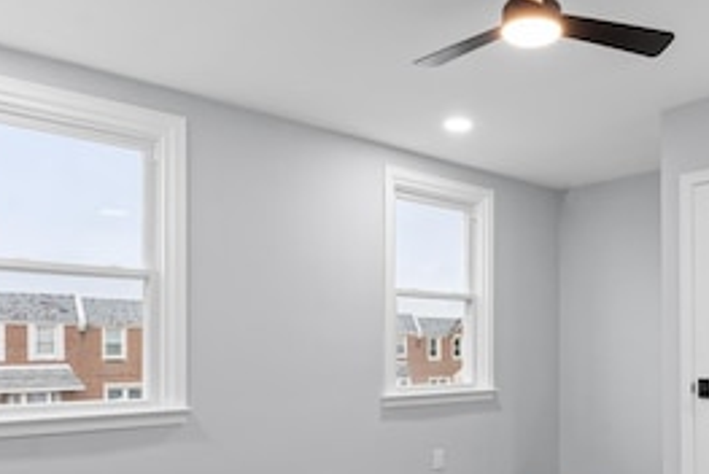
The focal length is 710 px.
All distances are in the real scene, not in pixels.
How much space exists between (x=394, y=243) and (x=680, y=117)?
77.2 inches

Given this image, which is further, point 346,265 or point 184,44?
point 346,265

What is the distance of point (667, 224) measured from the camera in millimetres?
3731

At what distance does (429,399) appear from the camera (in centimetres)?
476

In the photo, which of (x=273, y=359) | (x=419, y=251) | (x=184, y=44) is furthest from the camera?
(x=419, y=251)

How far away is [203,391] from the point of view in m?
3.91

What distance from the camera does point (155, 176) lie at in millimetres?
4003

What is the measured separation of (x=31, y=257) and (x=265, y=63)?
1.40m

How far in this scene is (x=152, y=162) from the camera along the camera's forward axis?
4021mm

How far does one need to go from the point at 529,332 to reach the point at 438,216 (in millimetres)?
1196

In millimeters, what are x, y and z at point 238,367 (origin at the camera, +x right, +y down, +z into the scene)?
(-608, 748, 4048)

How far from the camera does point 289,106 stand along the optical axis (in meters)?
4.22

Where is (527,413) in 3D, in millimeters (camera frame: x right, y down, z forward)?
(1375, 1400, 5327)

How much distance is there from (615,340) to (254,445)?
2.88m

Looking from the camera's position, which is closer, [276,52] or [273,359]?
[276,52]

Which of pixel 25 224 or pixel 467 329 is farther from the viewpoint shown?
pixel 467 329

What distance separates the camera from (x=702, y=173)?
142 inches

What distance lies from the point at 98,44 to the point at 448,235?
8.59 ft

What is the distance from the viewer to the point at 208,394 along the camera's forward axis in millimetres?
3928

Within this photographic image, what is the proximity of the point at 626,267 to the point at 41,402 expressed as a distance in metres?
3.95

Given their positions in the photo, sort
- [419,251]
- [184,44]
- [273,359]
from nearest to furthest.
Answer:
[184,44], [273,359], [419,251]

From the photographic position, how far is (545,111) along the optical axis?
159 inches

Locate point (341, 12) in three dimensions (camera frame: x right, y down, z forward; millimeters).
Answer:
(-16, -881, 3100)
